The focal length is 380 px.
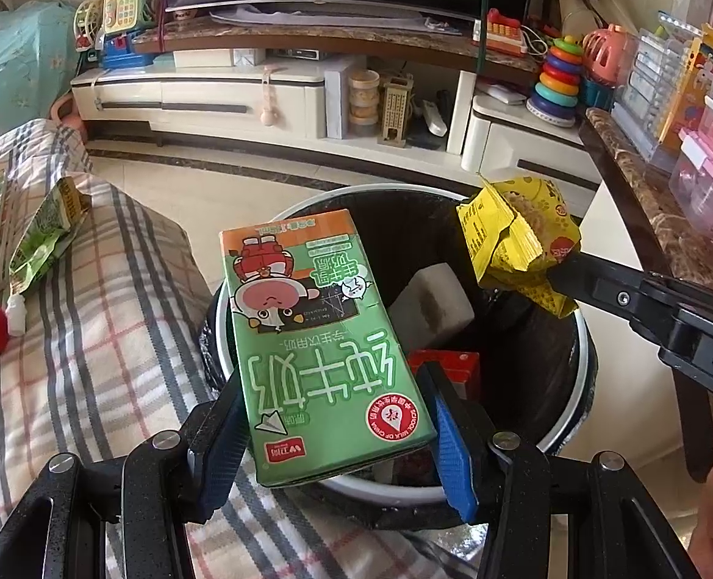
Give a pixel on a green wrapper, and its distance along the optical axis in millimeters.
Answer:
[46, 239], 214 millimeters

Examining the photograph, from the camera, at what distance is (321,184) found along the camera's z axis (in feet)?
3.570

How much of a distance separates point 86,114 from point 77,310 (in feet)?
5.114

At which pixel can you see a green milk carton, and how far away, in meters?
[320,346], 0.102 meters

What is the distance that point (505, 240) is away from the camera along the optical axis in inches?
5.31

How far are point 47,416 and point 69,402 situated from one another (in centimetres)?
1.9

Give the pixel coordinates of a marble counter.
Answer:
(677, 239)

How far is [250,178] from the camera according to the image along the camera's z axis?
1107 millimetres

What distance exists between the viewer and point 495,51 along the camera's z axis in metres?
0.775

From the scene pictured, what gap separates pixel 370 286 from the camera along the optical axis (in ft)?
0.372

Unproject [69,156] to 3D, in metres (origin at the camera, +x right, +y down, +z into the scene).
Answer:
(-0.346, -0.159, 0.338)

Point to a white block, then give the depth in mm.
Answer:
(433, 303), 258 mm

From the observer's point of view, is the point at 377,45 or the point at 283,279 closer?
the point at 283,279

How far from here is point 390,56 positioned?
2.720ft

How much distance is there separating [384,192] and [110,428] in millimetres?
226

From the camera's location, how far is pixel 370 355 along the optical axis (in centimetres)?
10.2

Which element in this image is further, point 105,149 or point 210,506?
point 105,149

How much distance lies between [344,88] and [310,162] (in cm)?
27.8

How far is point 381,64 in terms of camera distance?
1031mm

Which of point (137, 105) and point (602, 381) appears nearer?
point (602, 381)

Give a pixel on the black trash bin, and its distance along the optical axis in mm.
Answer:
(576,361), 171 mm

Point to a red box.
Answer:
(451, 367)

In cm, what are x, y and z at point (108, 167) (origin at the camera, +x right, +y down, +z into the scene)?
(-94.3, -45.9, 115.5)
